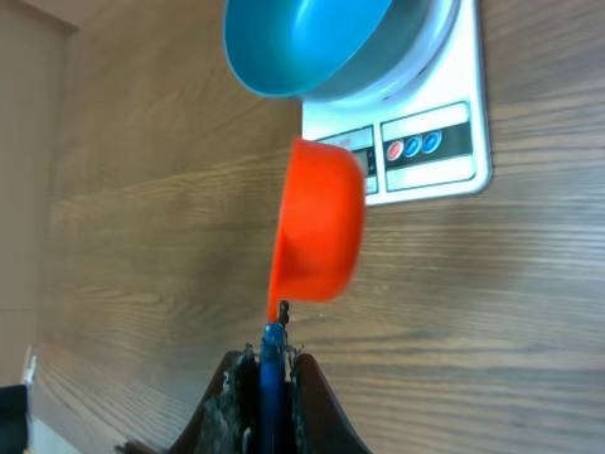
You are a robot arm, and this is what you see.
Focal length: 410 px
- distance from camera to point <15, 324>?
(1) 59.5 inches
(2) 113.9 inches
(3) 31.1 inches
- 3
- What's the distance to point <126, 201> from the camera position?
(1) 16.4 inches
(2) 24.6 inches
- 2
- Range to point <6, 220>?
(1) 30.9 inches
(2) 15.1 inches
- 1
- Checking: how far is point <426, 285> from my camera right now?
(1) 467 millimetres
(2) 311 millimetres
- 2
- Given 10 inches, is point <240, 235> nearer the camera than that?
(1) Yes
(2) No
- 2
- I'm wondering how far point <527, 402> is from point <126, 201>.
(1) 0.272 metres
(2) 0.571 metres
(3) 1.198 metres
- 2
